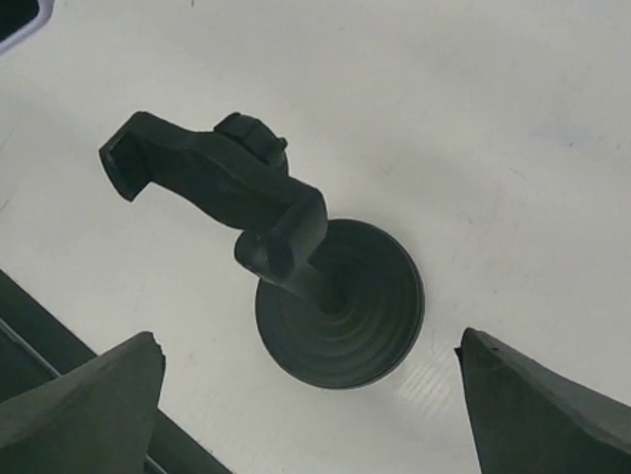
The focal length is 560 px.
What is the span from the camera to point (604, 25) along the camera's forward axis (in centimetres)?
37.2

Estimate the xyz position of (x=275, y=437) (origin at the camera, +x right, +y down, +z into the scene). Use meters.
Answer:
(-0.026, 0.131, 0.357)

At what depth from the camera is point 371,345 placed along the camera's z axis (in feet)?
1.133

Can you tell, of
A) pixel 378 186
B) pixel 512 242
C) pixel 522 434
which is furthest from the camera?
pixel 378 186

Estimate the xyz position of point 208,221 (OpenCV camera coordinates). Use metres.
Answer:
(-0.079, -0.011, 0.414)

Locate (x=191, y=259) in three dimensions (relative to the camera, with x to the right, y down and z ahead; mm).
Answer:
(-91, 17, 409)

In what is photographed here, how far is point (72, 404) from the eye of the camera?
0.093 m

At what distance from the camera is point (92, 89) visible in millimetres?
478

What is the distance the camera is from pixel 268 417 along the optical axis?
363 mm

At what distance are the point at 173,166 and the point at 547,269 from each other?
24.8 cm

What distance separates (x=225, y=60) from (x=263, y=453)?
29.6cm

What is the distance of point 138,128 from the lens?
0.609ft

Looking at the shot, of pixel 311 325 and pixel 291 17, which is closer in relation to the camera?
pixel 311 325

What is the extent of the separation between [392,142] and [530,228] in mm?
108

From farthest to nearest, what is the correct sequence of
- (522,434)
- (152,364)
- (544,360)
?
(544,360)
(152,364)
(522,434)

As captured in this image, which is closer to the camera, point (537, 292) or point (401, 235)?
point (537, 292)

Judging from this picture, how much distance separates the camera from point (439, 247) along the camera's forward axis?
0.362m

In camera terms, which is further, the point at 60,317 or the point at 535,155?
the point at 60,317

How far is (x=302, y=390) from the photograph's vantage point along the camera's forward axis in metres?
0.361

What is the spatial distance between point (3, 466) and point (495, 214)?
12.95 inches

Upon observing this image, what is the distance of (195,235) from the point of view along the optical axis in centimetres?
41.4

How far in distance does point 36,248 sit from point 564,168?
0.399 metres

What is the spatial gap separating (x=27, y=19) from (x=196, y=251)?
0.272 metres
